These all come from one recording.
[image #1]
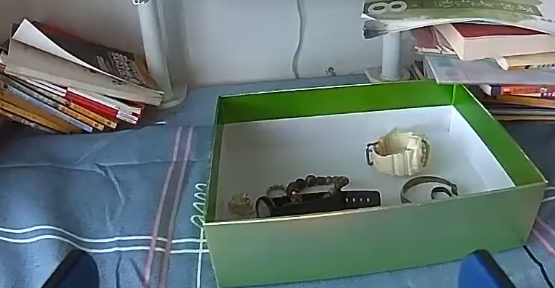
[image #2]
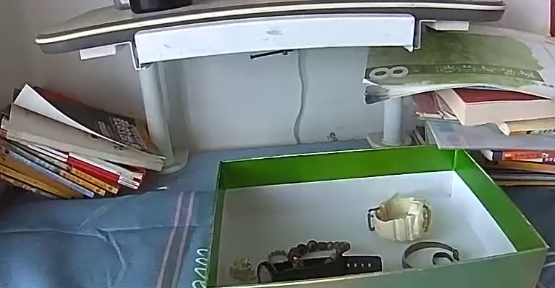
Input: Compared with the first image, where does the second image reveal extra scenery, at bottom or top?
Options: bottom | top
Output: top
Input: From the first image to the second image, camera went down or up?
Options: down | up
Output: up
